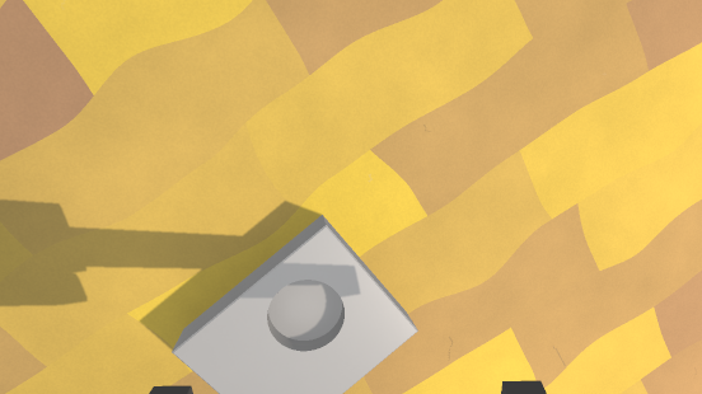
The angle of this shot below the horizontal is 78 deg.
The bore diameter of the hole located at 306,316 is 2.6cm.
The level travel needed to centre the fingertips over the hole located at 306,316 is 1.0cm.
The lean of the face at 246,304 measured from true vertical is 89 deg.
